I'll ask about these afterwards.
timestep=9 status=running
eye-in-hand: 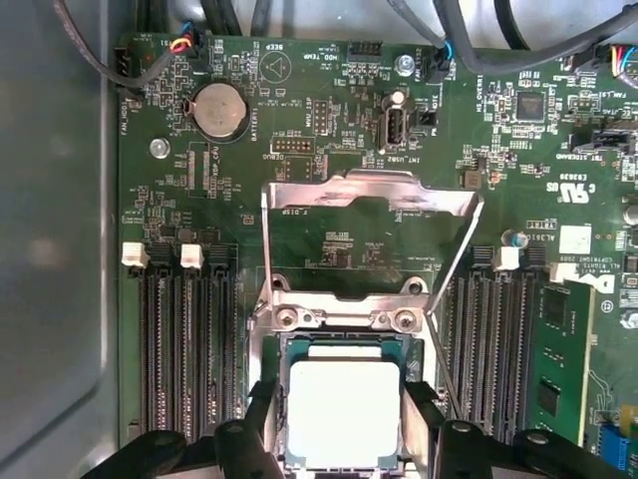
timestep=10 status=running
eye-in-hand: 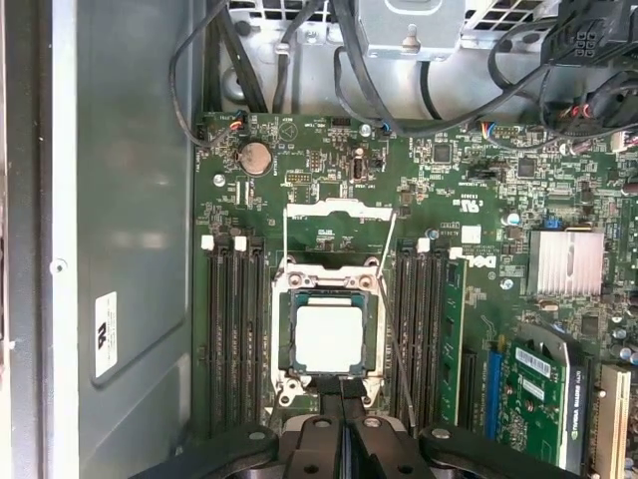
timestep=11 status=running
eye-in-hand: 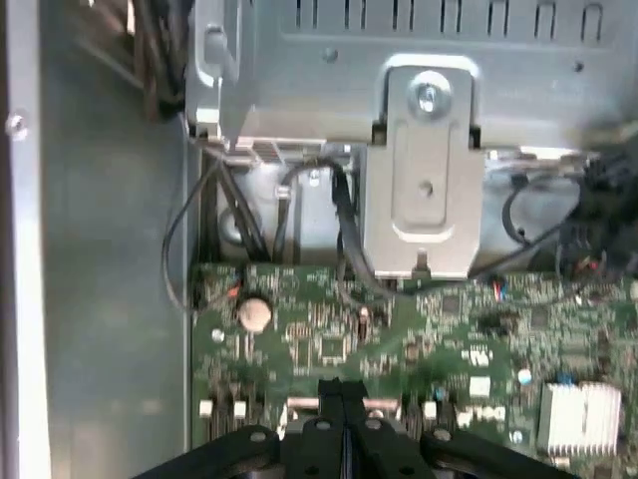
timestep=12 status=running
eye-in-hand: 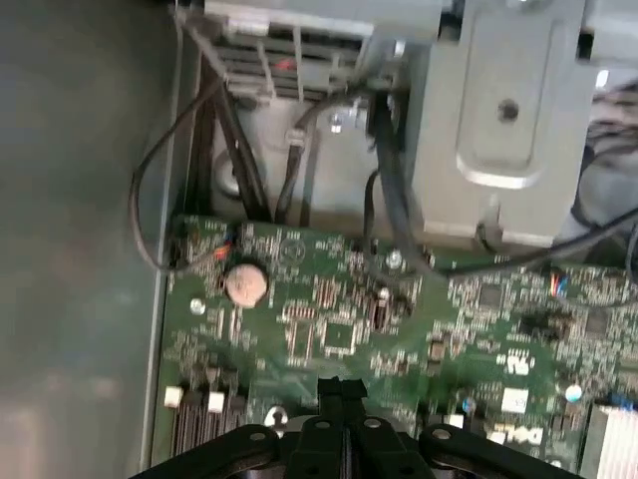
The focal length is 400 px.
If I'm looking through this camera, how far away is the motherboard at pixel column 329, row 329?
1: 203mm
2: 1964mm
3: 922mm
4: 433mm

1

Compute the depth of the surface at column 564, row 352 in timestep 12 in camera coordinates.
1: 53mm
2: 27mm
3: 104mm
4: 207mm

4

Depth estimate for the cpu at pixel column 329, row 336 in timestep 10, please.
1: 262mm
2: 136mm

1

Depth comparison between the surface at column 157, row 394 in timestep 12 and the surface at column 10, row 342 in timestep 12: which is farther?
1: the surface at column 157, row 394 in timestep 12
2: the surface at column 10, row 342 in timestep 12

1

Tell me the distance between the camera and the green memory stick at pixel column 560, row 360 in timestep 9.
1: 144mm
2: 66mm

1

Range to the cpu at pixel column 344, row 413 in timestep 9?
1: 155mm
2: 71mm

1

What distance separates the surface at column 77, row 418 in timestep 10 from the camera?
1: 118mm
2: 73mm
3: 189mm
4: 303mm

1

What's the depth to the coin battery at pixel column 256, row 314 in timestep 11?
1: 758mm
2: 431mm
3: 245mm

3

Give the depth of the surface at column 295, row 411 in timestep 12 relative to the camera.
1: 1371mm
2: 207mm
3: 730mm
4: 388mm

2

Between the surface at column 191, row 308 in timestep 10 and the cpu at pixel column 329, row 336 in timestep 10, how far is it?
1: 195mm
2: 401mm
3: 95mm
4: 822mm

3

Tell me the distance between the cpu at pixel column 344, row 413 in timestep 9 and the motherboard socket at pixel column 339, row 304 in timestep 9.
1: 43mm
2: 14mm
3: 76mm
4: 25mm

1

